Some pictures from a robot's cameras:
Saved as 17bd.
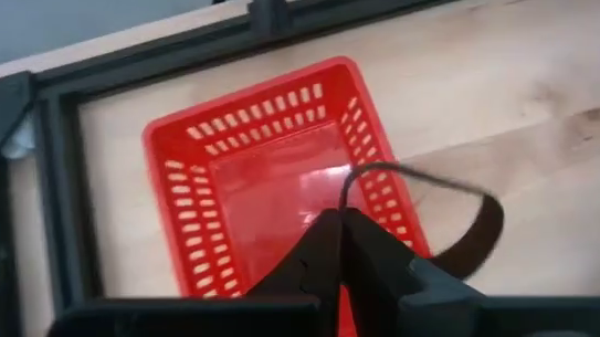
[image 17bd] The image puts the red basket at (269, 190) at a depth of 8.9 in.
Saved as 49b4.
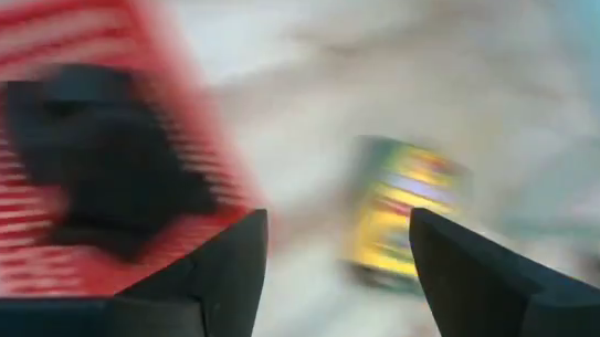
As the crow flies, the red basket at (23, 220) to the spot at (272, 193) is 5.6 in.
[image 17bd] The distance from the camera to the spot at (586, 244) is 8.1 in.
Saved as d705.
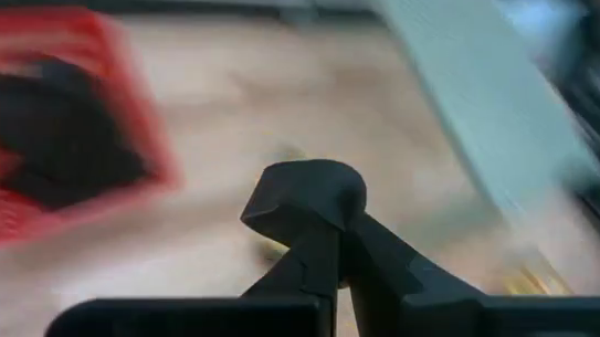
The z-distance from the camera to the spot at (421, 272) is 2.6 in.
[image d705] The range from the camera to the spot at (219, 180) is 13.0 in.
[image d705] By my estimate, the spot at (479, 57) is 14.4 in from the camera.
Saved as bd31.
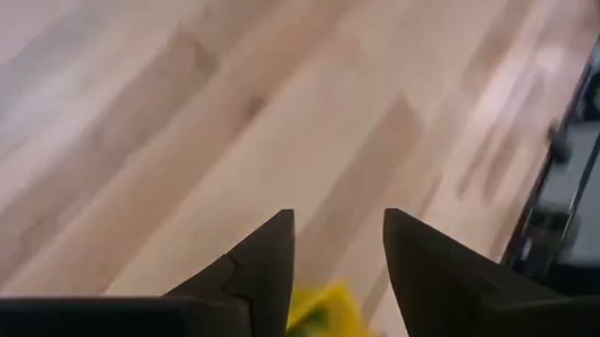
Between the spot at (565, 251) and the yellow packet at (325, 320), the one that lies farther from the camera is the spot at (565, 251).
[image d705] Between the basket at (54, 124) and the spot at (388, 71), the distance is 16.3 in.
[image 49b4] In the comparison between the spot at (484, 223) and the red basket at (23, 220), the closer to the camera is the red basket at (23, 220).
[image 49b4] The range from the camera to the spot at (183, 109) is 8.4 in.
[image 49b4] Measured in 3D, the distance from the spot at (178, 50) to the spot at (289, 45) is 3.3 in.
